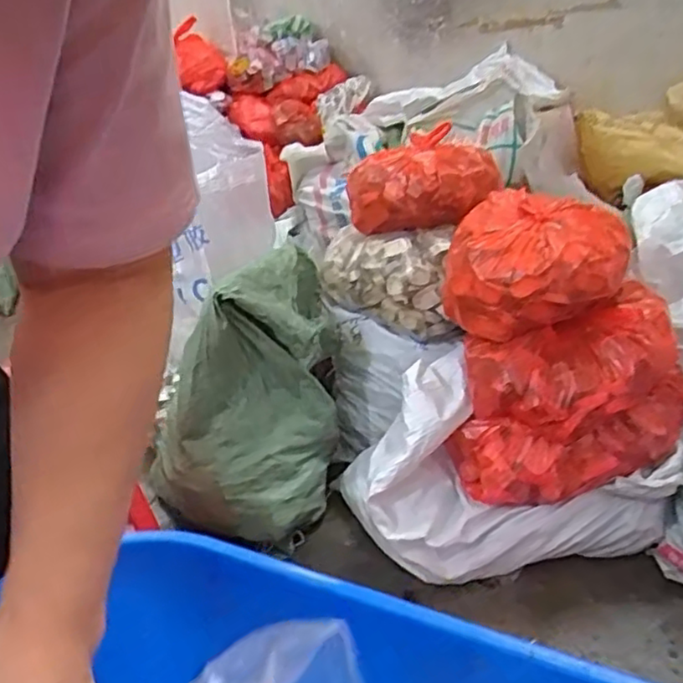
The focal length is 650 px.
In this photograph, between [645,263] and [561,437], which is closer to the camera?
[561,437]

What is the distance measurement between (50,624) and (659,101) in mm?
2190

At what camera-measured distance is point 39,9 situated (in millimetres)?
206

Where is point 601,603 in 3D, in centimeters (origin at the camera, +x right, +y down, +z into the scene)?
(44.9, 45.2, 112.7)

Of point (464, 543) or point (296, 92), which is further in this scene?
point (296, 92)

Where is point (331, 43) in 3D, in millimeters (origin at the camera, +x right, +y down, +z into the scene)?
(-41, -1159, 2532)

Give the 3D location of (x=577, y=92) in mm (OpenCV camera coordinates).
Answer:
(754, -796, 2084)

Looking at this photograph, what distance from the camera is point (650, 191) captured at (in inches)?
53.91

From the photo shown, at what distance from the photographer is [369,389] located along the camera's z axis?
4.532 feet

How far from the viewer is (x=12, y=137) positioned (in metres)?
0.22

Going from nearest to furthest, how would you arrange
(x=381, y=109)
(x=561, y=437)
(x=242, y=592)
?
(x=242, y=592) → (x=561, y=437) → (x=381, y=109)

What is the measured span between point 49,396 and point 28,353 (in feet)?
0.10

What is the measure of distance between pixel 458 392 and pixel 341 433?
0.39 meters

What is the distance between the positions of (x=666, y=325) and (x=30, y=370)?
1.05 m

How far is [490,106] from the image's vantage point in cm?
161.6

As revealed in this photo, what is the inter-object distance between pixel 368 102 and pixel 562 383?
1.69 m

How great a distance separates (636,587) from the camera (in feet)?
3.63

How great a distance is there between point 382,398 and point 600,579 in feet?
1.71

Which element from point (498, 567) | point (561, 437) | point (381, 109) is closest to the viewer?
point (561, 437)

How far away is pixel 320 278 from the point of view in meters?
1.44

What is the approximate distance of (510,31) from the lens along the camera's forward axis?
7.241 ft

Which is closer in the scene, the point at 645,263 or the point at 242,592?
the point at 242,592

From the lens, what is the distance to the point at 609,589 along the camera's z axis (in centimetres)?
112.4
